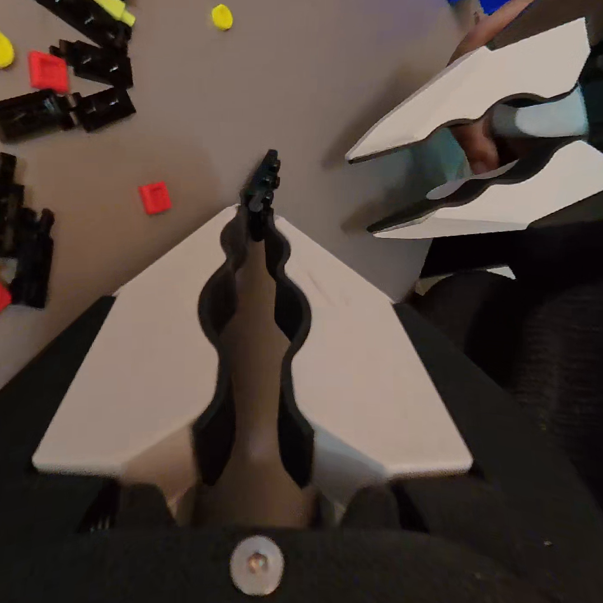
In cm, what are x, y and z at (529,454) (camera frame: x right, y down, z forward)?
(3.3, 2.2, 7.2)

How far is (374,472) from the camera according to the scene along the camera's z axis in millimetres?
68

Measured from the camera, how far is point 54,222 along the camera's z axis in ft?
0.331

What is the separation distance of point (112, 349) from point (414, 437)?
2.12 inches

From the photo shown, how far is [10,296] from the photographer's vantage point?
0.089 meters

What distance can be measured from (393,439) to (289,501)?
4.77 inches

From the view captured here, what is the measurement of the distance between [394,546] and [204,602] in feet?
0.072

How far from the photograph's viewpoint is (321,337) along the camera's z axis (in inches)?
3.46

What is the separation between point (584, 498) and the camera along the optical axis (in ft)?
0.221

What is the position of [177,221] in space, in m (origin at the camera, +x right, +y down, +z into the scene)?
(-0.038, -0.025, 0.133)

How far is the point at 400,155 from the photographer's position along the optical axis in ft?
0.938

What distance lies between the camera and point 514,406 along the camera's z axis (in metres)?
0.078

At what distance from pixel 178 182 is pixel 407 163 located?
20.3 centimetres

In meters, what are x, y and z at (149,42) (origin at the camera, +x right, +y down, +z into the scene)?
(-0.045, -0.078, 0.124)

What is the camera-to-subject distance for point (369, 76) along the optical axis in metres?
0.251

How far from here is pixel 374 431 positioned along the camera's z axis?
0.238ft
